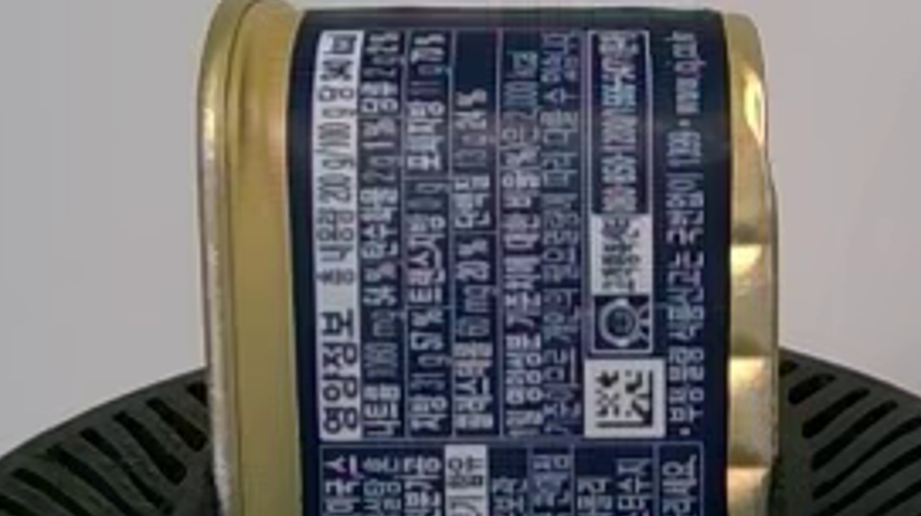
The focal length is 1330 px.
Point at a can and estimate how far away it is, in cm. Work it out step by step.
Pixel: (494, 225)
Opposite edges: (215, 484), (769, 471)
Span in the image = √((769 - 215)² + (484 - 471)²) = 554 px
Actual span ≈ 4.5 cm
Depth = focal length × actual span / span in the image = 1330 × 4.5 / 554 = 10.8 cm
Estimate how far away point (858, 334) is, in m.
0.642
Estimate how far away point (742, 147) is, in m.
0.106
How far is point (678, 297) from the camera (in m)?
0.106
